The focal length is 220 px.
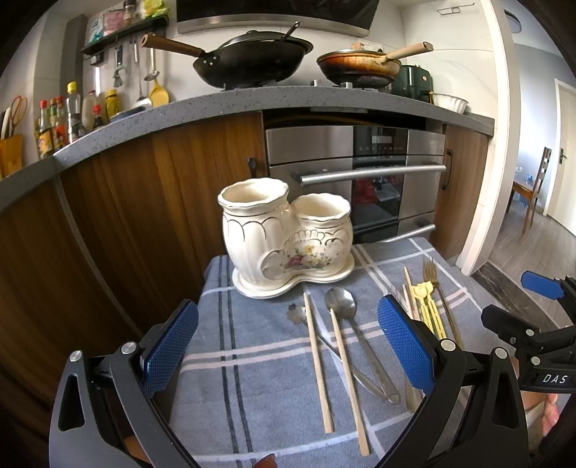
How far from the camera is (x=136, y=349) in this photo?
6.1 centimetres

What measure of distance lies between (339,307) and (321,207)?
140 millimetres

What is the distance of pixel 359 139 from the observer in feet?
1.525

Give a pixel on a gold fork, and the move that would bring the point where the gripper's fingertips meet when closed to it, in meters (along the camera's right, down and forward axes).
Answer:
(432, 273), offset (0.248, 0.026, 0.190)

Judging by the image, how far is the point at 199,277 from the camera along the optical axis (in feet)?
1.657

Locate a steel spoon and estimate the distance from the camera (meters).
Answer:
(342, 306), 0.283 meters

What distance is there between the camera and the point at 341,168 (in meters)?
0.489

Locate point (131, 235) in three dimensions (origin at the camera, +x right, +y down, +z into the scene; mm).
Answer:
(-340, -5, 396)

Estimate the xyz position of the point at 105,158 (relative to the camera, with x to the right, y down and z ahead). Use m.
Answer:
(-0.354, -0.153, 0.300)

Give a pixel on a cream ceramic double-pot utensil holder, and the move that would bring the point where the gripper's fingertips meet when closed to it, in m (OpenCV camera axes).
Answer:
[284,234], offset (-0.004, -0.039, 0.126)

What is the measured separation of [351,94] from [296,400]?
51.5cm

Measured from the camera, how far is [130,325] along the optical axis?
495mm

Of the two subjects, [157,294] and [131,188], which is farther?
[157,294]

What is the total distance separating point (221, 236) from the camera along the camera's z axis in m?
0.474

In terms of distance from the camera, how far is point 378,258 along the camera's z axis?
371 millimetres

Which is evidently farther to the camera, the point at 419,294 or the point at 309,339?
the point at 419,294

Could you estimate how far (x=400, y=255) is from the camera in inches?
14.60

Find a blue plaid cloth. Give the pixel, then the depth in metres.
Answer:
[259,360], 0.230 metres

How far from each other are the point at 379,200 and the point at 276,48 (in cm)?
51.3

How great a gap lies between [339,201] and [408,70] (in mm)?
1048

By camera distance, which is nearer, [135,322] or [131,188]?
[131,188]
